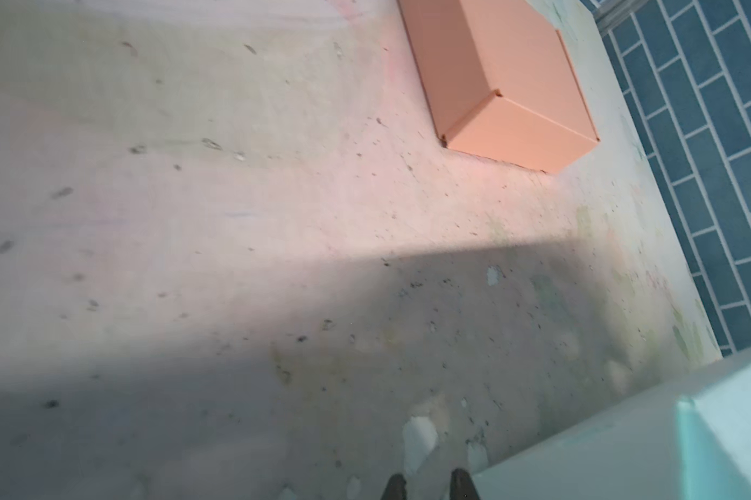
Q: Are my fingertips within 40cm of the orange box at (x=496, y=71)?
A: yep
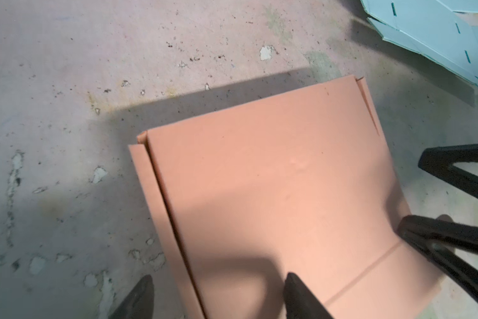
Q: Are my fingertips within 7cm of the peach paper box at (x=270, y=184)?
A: yep
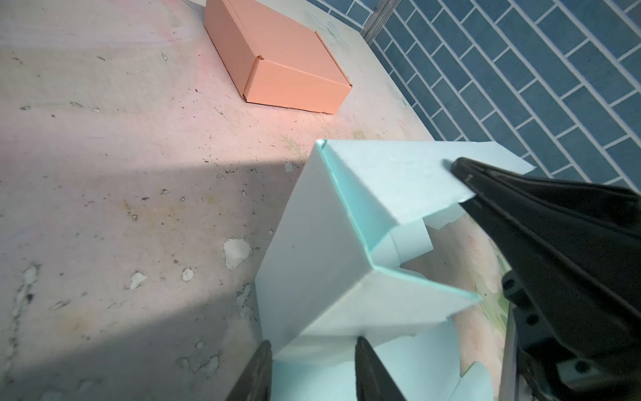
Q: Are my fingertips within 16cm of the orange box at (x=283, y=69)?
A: nope
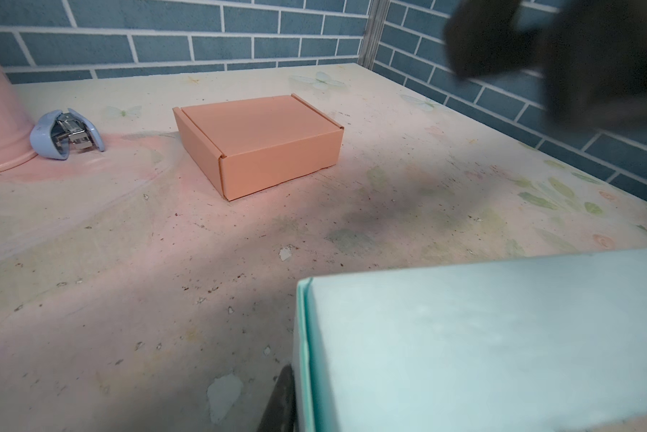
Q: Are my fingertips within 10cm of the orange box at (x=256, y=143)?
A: nope
